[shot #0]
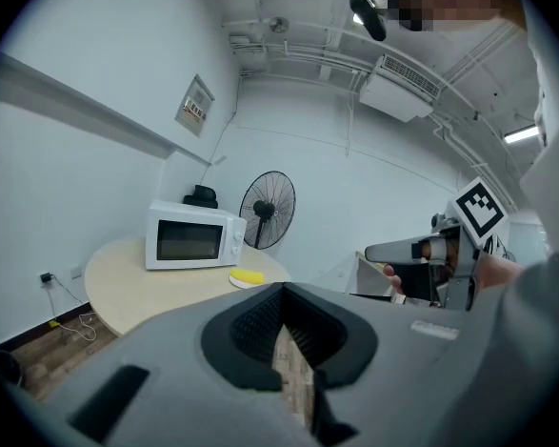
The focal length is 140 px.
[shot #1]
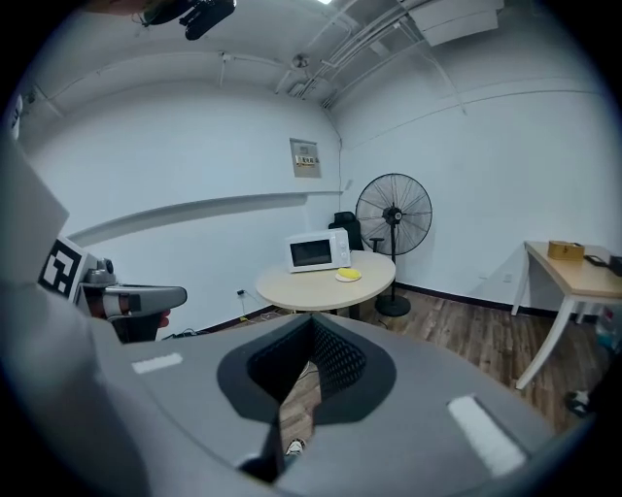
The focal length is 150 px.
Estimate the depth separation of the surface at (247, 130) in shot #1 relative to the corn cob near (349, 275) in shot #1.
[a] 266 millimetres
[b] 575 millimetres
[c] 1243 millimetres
b

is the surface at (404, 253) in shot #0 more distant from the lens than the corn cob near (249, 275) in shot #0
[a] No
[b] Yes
a

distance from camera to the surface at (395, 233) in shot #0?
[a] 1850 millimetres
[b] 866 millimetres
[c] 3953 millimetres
a

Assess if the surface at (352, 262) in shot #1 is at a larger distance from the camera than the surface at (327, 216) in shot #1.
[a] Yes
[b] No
b

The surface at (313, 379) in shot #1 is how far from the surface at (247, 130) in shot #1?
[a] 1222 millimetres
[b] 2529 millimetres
b

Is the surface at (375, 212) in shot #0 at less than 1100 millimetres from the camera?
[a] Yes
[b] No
b

